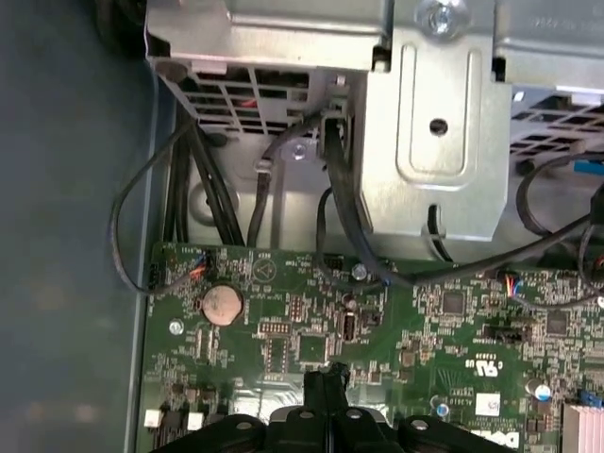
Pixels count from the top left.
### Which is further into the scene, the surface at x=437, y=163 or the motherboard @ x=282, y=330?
The motherboard @ x=282, y=330.

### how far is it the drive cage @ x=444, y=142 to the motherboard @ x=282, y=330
126 mm.

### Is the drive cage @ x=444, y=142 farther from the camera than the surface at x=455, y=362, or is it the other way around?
The surface at x=455, y=362.

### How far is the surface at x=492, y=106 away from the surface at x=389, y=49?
39 mm.

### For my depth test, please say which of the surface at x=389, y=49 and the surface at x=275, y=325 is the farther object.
The surface at x=275, y=325.

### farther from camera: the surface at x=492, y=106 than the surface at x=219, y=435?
Yes.

